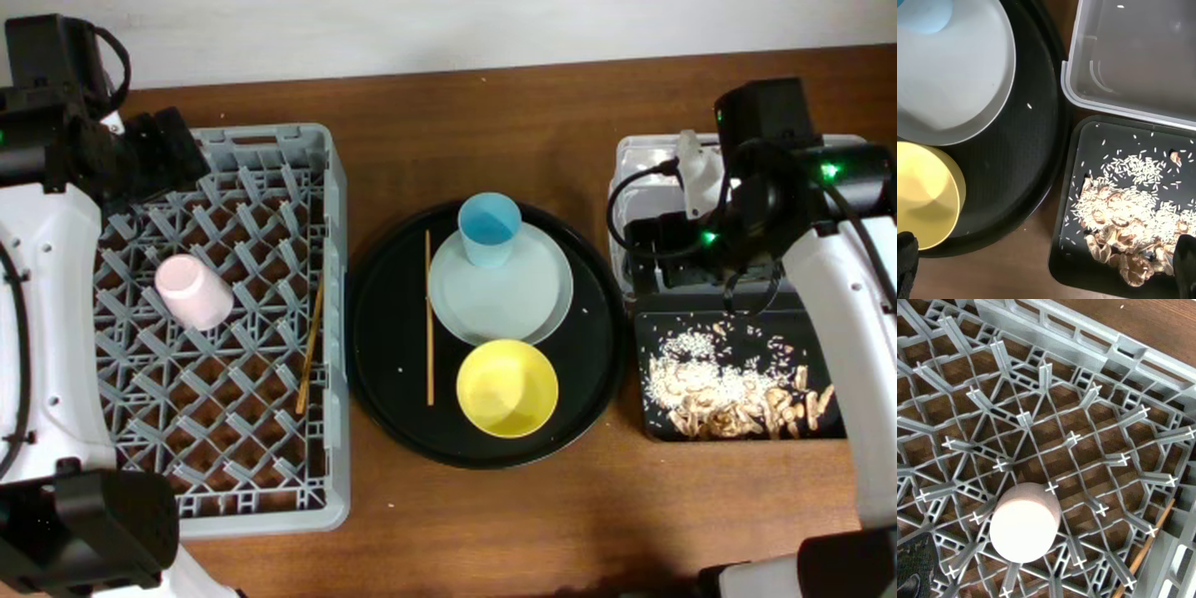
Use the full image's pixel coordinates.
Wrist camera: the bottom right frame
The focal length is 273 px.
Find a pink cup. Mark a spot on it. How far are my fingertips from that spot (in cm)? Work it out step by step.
Where the fingertips would meet: pixel (1068, 546), depth: about 9.5 cm
Pink cup: pixel (1025, 521), depth: about 23.8 cm
Ahead = object depth - fingertip depth = 23.8 - 9.5 = 14.3 cm
Right of the fingertips: about -3.9 cm
Down from the fingertips: about 2.9 cm
Total distance = sqrt(ahead^2 + right^2 + down^2) = sqrt(14.3^2 + (-3.9)^2 + 2.9^2) = 15.1 cm
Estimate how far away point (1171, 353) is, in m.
0.38
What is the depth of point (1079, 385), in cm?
35.0
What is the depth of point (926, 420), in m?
0.33
